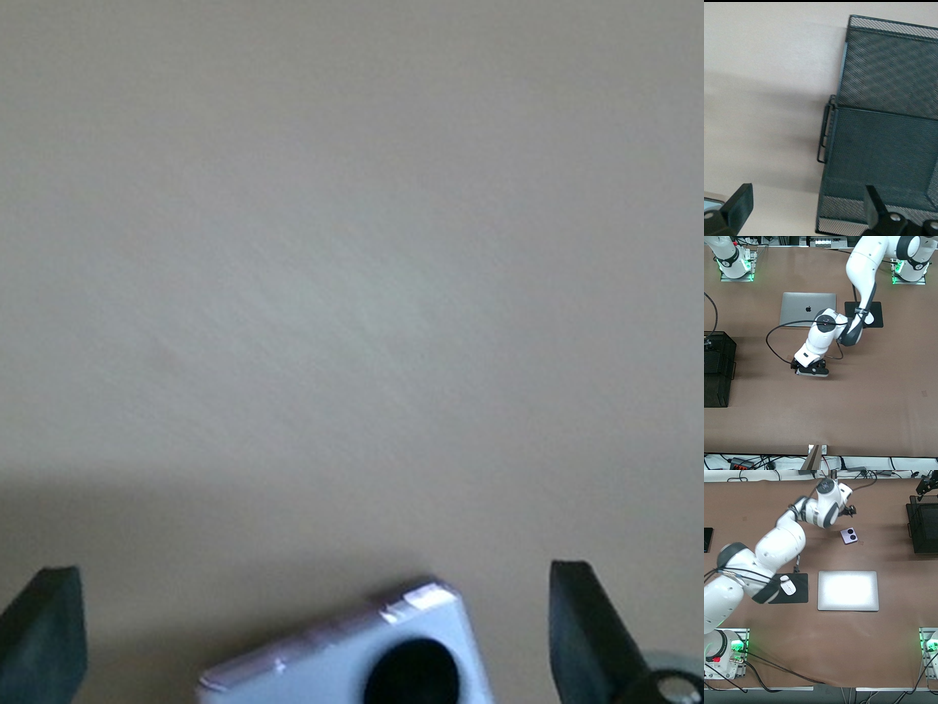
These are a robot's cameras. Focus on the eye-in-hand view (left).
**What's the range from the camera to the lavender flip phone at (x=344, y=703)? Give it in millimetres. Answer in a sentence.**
That's 219 mm.

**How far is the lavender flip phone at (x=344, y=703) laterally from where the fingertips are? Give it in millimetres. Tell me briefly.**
Should be 3 mm right.

